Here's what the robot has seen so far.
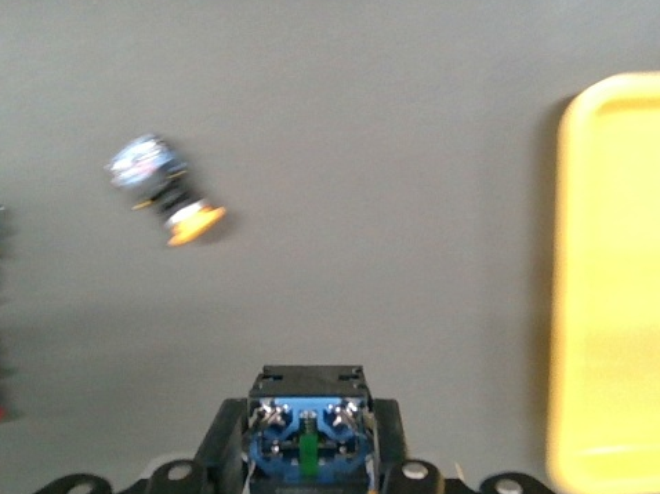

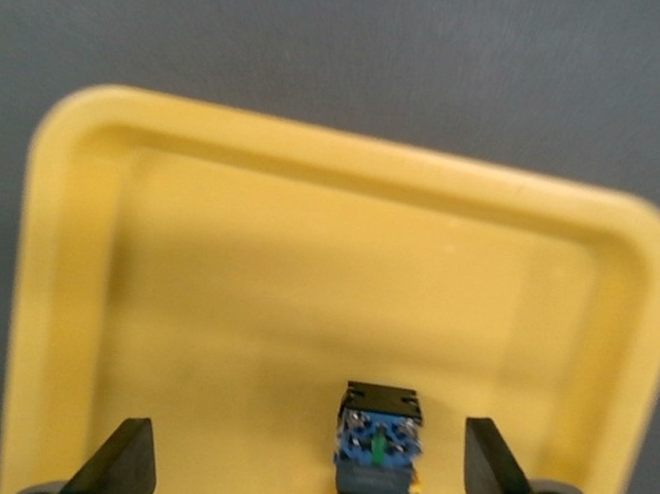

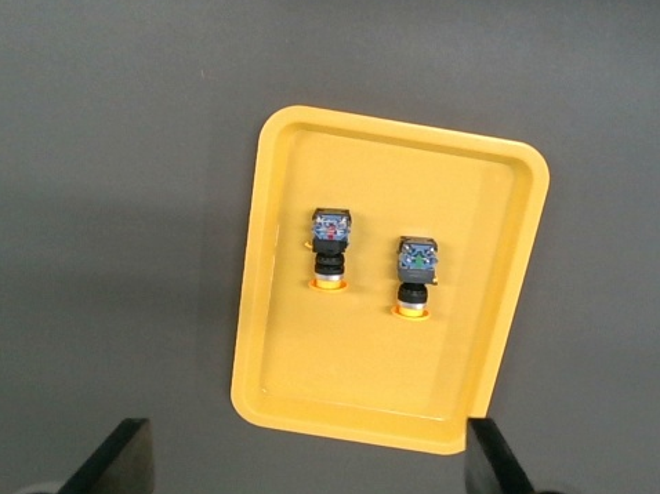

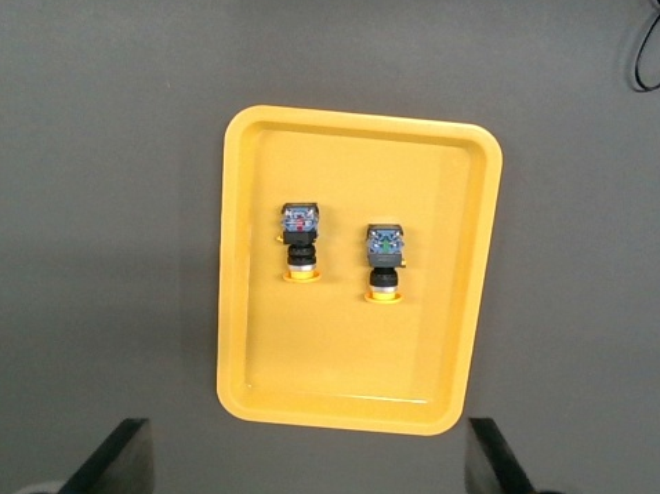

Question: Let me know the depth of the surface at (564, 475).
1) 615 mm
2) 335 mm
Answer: 1) 615 mm

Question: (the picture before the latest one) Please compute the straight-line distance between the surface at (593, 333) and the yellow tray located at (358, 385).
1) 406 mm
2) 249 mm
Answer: 2) 249 mm

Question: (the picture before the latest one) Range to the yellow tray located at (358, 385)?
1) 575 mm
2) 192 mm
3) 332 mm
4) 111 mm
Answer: 1) 575 mm

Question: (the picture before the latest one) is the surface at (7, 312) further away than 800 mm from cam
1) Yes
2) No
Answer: 2) No

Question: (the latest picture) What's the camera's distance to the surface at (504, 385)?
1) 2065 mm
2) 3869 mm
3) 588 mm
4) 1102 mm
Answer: 3) 588 mm

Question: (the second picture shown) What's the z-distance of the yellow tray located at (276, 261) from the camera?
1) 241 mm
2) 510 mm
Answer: 1) 241 mm

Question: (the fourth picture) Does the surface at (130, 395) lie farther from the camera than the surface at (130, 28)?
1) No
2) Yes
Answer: 2) Yes

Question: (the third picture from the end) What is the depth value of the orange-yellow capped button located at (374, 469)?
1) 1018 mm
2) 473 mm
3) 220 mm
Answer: 3) 220 mm

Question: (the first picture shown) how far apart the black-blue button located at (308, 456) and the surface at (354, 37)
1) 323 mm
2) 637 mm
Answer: 1) 323 mm

